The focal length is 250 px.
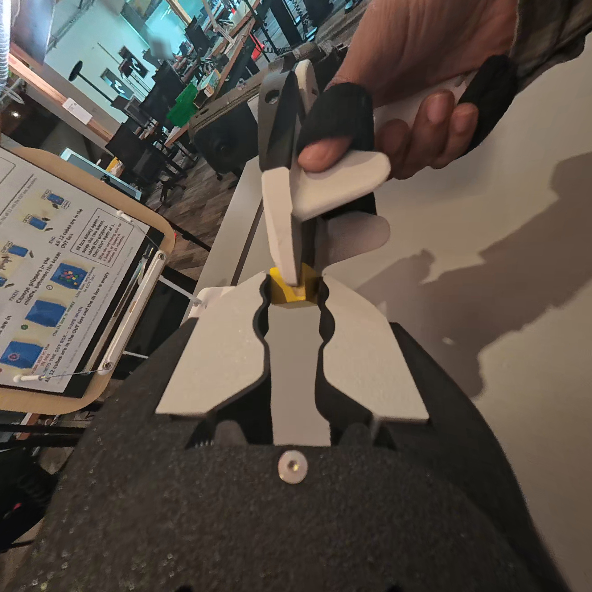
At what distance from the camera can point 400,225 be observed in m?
0.350

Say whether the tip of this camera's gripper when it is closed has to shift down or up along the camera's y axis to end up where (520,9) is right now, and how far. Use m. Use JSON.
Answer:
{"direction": "up", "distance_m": 0.119}

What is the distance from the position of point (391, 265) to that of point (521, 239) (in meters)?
0.131

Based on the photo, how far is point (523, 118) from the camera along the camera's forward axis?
30.5 cm

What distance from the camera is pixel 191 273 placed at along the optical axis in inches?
98.50

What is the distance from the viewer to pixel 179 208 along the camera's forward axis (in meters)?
3.726

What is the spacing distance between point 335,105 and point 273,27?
6.057 metres

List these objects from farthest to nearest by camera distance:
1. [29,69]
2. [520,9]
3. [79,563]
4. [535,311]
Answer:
[29,69] > [535,311] > [520,9] > [79,563]

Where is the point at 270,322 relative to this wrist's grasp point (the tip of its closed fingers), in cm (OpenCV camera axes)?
(-4.2, 5.6, 28.2)

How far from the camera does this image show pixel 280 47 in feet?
11.248

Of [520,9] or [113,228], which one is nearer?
[520,9]

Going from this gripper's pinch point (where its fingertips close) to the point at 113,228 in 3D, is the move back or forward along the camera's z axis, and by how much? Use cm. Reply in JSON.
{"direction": "forward", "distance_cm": 25.7}

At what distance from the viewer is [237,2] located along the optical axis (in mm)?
4355

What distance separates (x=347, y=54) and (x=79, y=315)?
0.439m

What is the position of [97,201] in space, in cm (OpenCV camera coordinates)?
(-31.3, -14.9, 39.2)

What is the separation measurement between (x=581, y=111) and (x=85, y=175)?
0.650 m

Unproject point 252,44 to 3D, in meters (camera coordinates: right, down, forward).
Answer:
(-0.400, -2.301, 2.276)

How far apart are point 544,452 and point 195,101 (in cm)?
257.9

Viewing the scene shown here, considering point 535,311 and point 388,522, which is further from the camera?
point 535,311

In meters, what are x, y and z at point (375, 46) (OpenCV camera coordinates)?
(0.037, -0.117, 0.116)

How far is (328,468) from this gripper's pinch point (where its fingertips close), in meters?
0.104

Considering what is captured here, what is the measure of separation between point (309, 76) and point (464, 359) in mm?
264

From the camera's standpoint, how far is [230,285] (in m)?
0.555

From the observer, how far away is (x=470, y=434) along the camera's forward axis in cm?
5.9

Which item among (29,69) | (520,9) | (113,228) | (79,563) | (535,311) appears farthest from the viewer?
(29,69)

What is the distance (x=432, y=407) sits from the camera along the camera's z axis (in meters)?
0.065

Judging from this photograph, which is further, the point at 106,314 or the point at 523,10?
the point at 106,314
